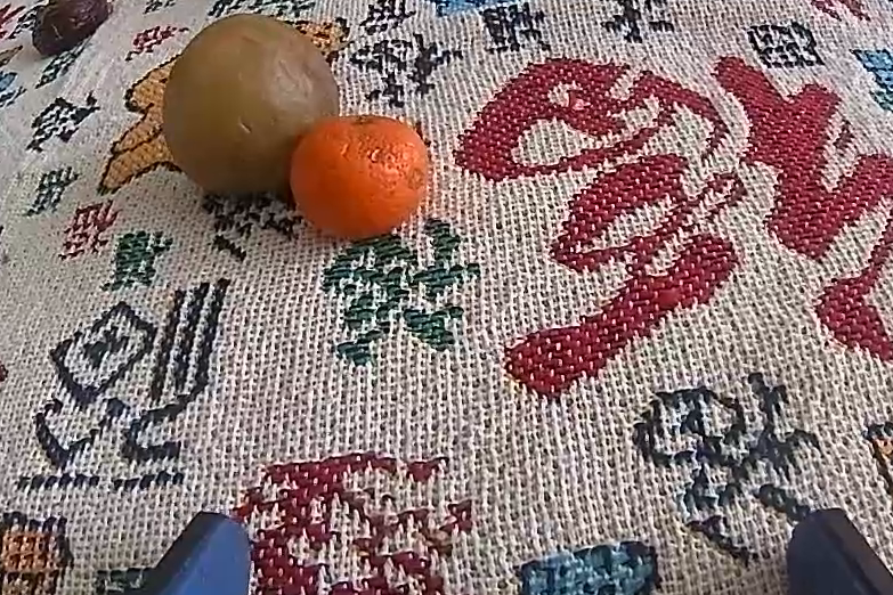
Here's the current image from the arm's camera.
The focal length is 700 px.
Measured from the camera, is the dark brown small fruit at 70,19 closer or farther than the small tangerine?

Farther

In the photo, does the dark brown small fruit at 70,19 lie right or left of the small tangerine?

Left

quick one: does the dark brown small fruit at 70,19 move right or left to get to the brown-green round fruit at 250,103?

Right

Which way does the dark brown small fruit at 70,19 need to move relative to the camera to reach the brown-green round fruit at 250,103, farther or closer?

Closer

Compared with 1.6 centimetres, is the small tangerine narrower? Return a boolean.

False

